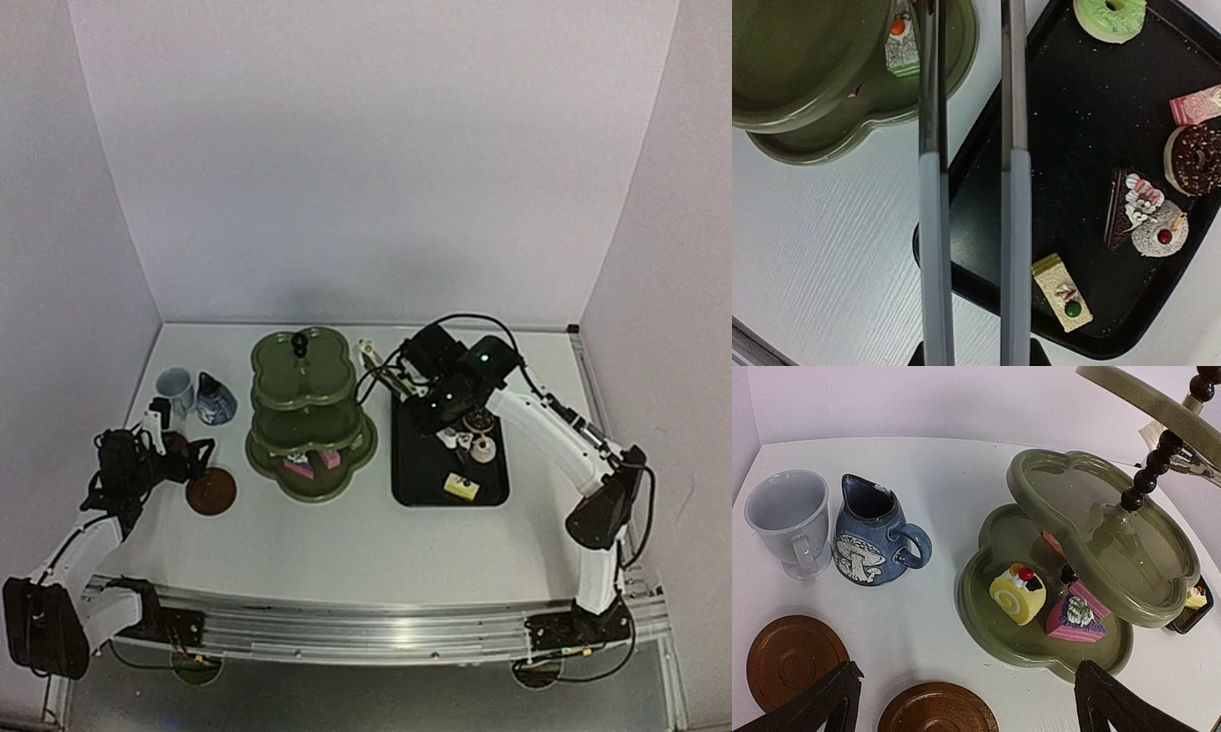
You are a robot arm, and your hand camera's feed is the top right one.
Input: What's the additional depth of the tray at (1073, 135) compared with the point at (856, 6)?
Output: 14.2 centimetres
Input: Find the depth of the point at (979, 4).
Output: 30.2 centimetres
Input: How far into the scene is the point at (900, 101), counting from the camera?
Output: 30.5 centimetres
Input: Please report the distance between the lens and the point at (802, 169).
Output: 31.6 centimetres
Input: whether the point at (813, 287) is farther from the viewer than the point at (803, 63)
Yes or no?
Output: yes
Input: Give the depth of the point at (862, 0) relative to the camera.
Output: 16.5 centimetres
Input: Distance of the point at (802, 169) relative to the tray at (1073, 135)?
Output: 25.6 centimetres
